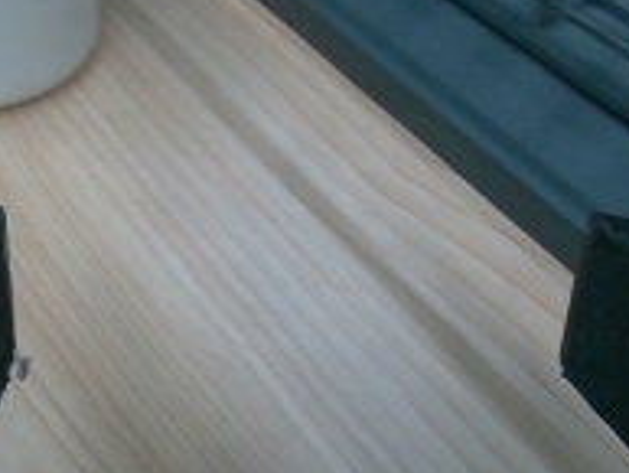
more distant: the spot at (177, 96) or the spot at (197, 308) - the spot at (177, 96)
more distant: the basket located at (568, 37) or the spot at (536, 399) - the basket located at (568, 37)
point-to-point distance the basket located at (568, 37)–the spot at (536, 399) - 3.7 inches
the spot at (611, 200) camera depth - 6.9 inches
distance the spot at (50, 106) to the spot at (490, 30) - 4.9 inches
